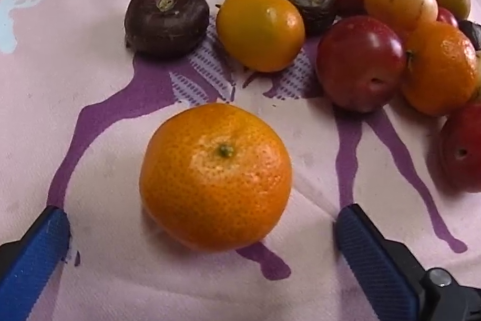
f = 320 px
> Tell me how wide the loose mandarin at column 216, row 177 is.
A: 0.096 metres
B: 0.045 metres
B
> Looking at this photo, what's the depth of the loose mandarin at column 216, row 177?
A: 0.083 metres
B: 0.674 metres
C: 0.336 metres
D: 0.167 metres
A
